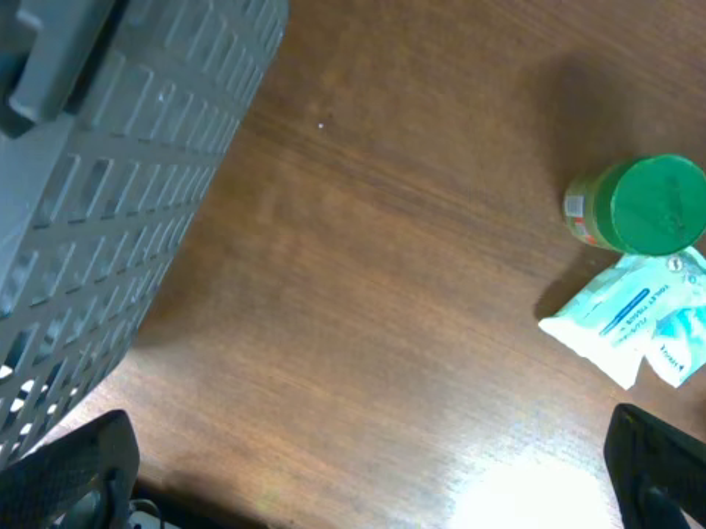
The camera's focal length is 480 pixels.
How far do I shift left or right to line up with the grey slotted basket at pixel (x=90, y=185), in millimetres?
Close to 108mm to the left.
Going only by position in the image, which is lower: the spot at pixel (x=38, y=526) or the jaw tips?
The spot at pixel (x=38, y=526) is lower in the image.
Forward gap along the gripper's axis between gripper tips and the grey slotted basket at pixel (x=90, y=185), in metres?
Approx. 0.104m.
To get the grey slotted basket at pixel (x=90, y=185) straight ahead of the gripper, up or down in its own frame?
Move up.
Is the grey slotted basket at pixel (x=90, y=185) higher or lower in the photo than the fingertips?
The grey slotted basket at pixel (x=90, y=185) is higher in the photo.
